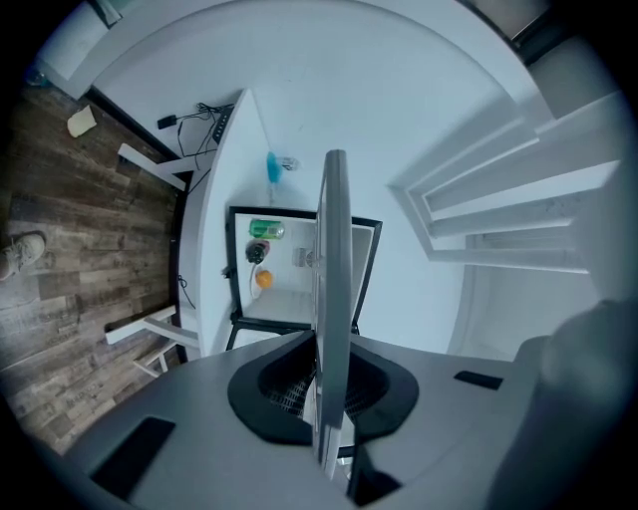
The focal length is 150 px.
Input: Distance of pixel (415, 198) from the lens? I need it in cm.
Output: Around 100.3 centimeters
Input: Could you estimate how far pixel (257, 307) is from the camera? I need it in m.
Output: Around 0.567 meters
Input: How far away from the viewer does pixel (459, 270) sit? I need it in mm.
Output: Around 1069 millimeters
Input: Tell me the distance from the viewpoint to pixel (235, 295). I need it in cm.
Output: Around 47.9 centimeters
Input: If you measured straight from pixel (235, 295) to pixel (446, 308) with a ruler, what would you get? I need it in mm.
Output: Around 1564 millimeters
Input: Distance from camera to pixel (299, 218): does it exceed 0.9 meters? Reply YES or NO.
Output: NO
